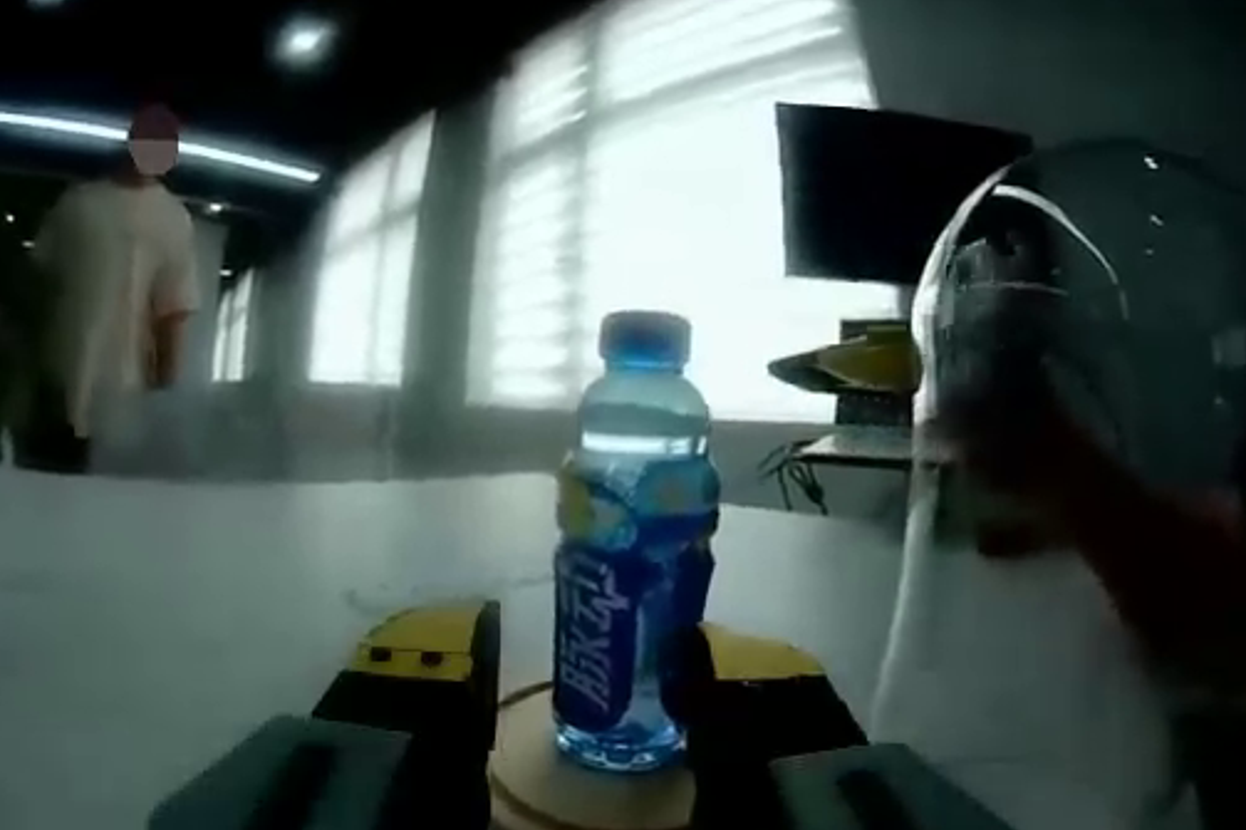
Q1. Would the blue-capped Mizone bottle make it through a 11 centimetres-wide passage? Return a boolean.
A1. true

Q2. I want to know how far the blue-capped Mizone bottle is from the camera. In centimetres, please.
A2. 19.7 centimetres

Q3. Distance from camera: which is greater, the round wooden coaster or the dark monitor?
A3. the dark monitor

